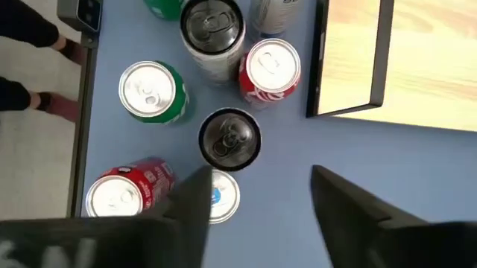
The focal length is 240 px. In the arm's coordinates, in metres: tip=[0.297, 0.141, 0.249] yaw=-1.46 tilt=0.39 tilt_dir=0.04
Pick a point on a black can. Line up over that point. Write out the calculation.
Black can: at (229, 139)
Going straight down, the gripper lands at: (251, 160)
Offset right in the picture ≈ -0.018 m
Offset up in the picture ≈ 0.018 m
Picture right, in the arm's axes = (cos(yaw), sin(yaw)) = (cos(-1.46), sin(-1.46)) = (0.111, -0.994)
Picture up, in the arm's axes = (-sin(yaw), cos(yaw)) = (0.994, 0.111)
Move = offset right * picture right + offset up * picture up = -0.018 * (0.111, -0.994) + 0.018 * (0.994, 0.111) = (0.016, 0.020) m
Goal = tip + move = (0.297, 0.141) + (0.016, 0.020) = (0.313, 0.161) m
Distance to move = sqrt(0.016^2 + 0.020^2) = 0.026 m
Lined up before moving (within 0.02 m)? 0.026 >= 0.02, so no
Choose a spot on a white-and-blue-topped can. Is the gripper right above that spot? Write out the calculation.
White-and-blue-topped can: at (222, 195)
Going straight down, the gripper lands at: (251, 160)
Offset right in the picture ≈ -0.025 m
Offset up in the picture ≈ -0.031 m
Picture right, in the arm's axes = (cos(yaw), sin(yaw)) = (cos(-1.46), sin(-1.46)) = (0.111, -0.994)
Picture up, in the arm's axes = (-sin(yaw), cos(yaw)) = (0.994, 0.111)
Move = offset right * picture right + offset up * picture up = -0.025 * (0.111, -0.994) + (-0.031) * (0.994, 0.111) = (-0.034, 0.021) m
Goal = tip + move = (0.297, 0.141) + (-0.034, 0.021) = (0.263, 0.162) m
Distance to move = sqrt((-0.034)^2 + 0.021^2) = 0.040 m
Lined up (within 0.02 m)? 0.040 >= 0.02, so no
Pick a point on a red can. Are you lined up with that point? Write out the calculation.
Red can: at (270, 68)
Going straight down, the gripper lands at: (251, 160)
Offset right in the picture ≈ 0.021 m
Offset up in the picture ≈ 0.088 m
Picture right, in the arm's axes = (cos(yaw), sin(yaw)) = (cos(-1.46), sin(-1.46)) = (0.111, -0.994)
Picture up, in the arm's axes = (-sin(yaw), cos(yaw)) = (0.994, 0.111)
Move = offset right * picture right + offset up * picture up = 0.021 * (0.111, -0.994) + 0.088 * (0.994, 0.111) = (0.090, -0.011) m
Goal = tip + move = (0.297, 0.141) + (0.090, -0.011) = (0.387, 0.130) m
Distance to move = sqrt(0.090^2 + (-0.011)^2) = 0.091 m
Lined up (within 0.02 m)? 0.091 >= 0.02, so no
